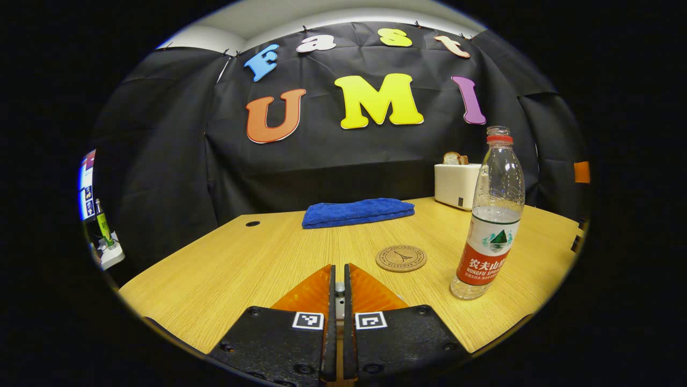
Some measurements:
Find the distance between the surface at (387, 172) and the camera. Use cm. 63.5 centimeters
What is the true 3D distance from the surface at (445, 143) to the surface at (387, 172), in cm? 29.8 centimeters
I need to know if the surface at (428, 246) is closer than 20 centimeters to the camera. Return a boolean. False
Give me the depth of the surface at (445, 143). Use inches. 23.2 inches
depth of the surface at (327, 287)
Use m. 0.107 meters
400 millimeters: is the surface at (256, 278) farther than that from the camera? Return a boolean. False
